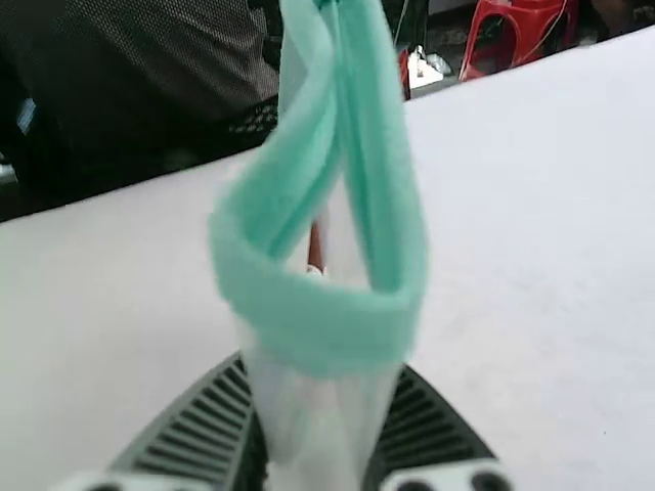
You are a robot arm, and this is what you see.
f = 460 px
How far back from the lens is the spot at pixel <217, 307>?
30.9 centimeters
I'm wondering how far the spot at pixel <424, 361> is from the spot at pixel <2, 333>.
27.4 centimeters
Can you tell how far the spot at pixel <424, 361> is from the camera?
27.1 centimeters
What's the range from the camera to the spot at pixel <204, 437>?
8.5 centimeters
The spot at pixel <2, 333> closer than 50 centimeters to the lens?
yep
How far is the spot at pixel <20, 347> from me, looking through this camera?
29.8 centimeters
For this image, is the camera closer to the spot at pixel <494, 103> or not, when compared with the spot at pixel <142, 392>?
nope
